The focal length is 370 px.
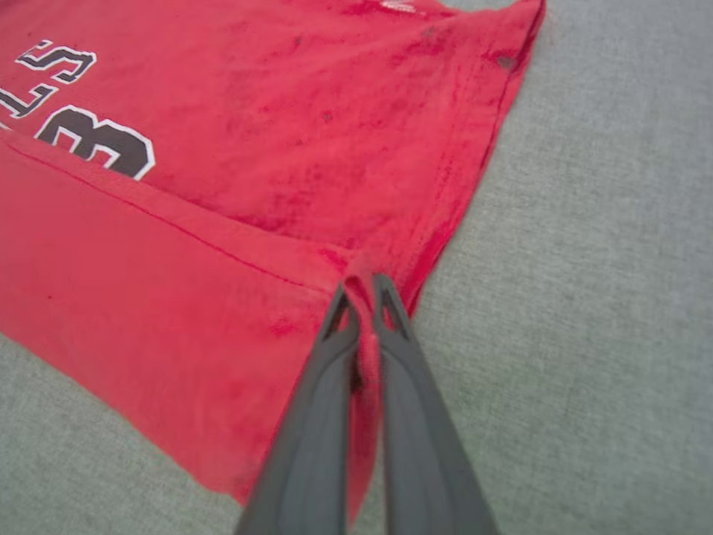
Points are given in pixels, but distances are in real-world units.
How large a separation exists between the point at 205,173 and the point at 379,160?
7.9cm

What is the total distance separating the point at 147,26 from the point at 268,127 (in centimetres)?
12.7

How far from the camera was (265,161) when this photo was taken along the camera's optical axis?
165 mm

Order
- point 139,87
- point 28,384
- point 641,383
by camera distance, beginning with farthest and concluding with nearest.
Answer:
point 139,87
point 28,384
point 641,383

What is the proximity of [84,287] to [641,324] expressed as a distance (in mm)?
219

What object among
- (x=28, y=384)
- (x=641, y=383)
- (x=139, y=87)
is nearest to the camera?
(x=641, y=383)

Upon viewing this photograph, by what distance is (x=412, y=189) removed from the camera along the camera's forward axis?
0.154 metres

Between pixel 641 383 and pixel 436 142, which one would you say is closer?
pixel 641 383

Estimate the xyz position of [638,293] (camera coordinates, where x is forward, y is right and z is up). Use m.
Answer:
(0.133, 0.106, -0.010)

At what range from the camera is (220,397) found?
0.127 m

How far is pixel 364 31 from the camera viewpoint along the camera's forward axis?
0.191 meters

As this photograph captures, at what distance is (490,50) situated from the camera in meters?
0.167

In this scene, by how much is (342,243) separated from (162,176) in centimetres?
9.3

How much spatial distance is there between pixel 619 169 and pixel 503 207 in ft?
0.178

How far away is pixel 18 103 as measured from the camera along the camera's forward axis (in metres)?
0.204

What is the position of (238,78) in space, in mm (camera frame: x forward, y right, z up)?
(185, -60, 97)

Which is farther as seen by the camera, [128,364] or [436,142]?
[436,142]

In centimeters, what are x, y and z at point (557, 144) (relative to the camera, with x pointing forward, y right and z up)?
(15.9, 9.0, 5.5)

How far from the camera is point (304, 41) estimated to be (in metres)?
0.192

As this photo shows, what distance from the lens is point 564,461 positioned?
11.9 cm

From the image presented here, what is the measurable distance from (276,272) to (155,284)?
52mm

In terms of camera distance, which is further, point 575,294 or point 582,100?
point 582,100

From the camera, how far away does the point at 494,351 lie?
132 mm
